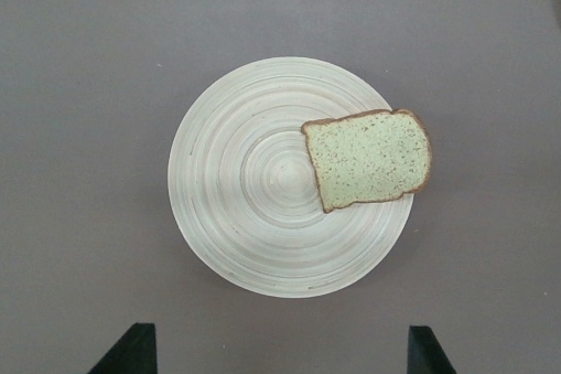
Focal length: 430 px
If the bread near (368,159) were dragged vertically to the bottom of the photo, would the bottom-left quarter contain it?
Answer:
no
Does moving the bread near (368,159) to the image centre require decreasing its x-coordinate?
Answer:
yes
